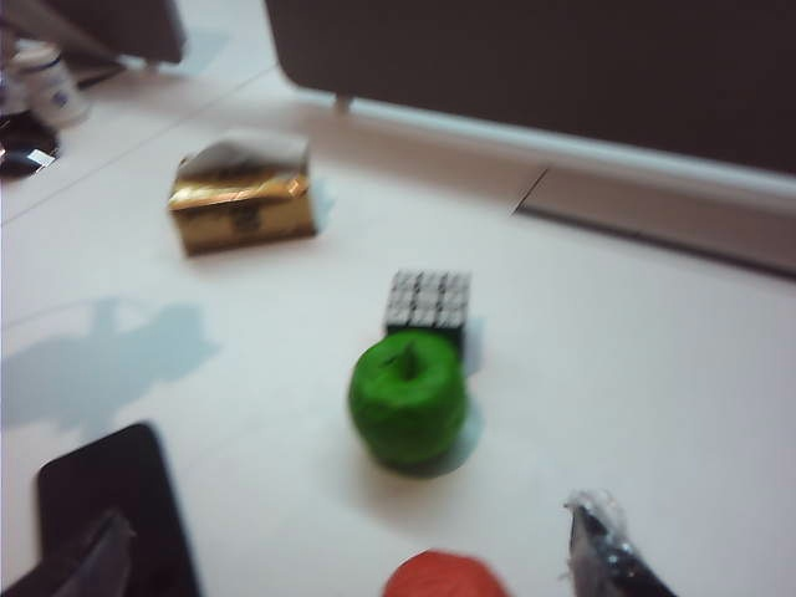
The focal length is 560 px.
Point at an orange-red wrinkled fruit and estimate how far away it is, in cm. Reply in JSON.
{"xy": [432, 572], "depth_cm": 26.6}
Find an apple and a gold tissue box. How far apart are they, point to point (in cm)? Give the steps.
Apple: pixel (407, 398), depth ≈ 33.7 cm
Gold tissue box: pixel (239, 193), depth ≈ 54.5 cm
Difference in the image plane ≈ 22.7 cm
Depth difference = 54.5 − 33.7 = 20.8 cm
Total distance = √(difference in the image plane² + depth difference²) = √(22.7² + 20.8²) = 30.8 cm
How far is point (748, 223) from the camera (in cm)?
53.6
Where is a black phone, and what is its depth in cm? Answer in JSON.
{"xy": [115, 473], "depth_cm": 38.3}
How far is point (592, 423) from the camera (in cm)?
39.3
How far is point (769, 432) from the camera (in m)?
0.38
